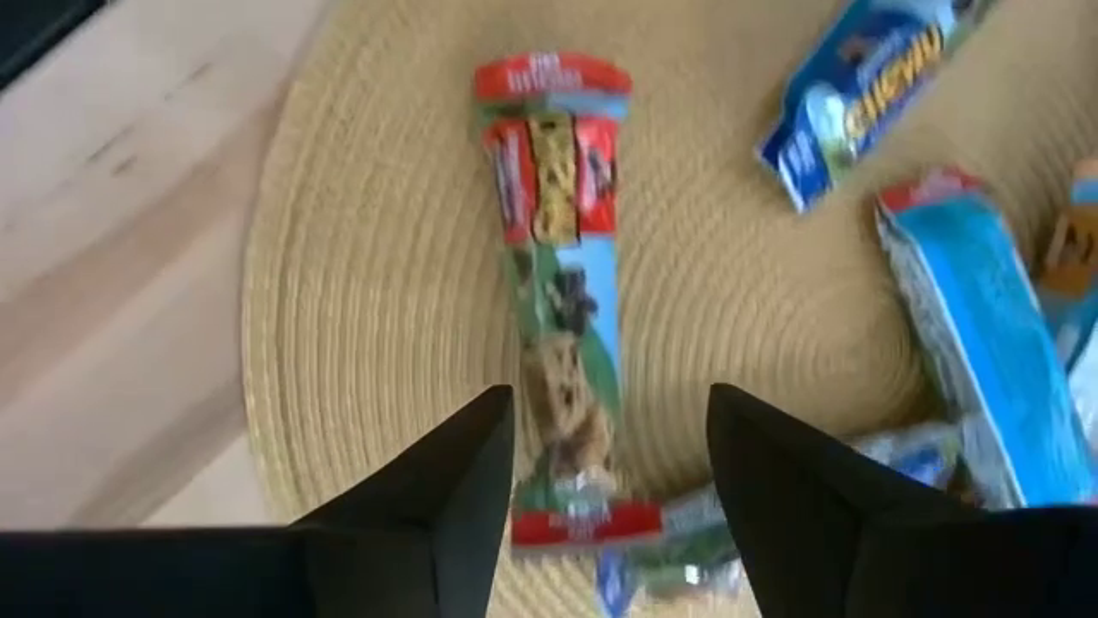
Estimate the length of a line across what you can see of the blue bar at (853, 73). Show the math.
True size ≈ 2.9 cm
Edges: (819, 45), (899, 111)
Size in pixels = √((899 - 819)² + (111 - 45)²) = 104 px
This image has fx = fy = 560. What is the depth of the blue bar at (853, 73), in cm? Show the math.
Depth = focal length · true size / size in pixels = 560 · 2.9 / 104 = 15.6 cm
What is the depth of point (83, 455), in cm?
14.0
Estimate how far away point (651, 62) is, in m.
0.154
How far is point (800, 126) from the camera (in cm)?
15.0
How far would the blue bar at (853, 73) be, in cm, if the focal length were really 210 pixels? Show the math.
Depth = focal length · true size / size in pixels = 210 · 2.9 / 104 = 5.9 cm
